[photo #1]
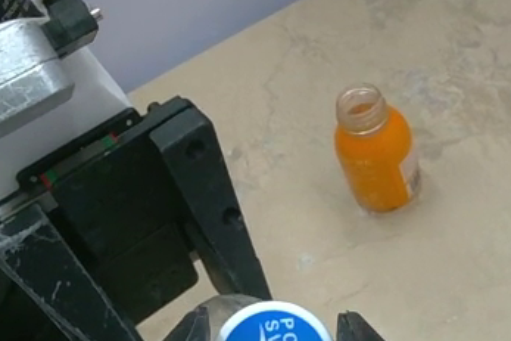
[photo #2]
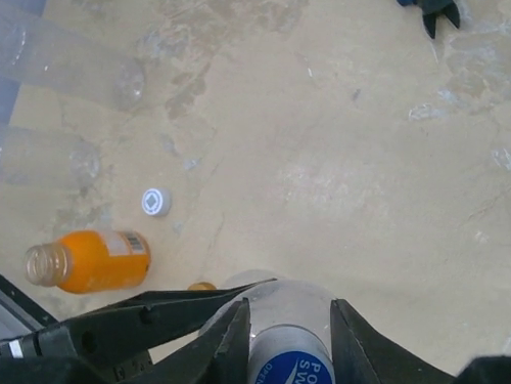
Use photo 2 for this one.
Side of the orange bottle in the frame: left.
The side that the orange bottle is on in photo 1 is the right.
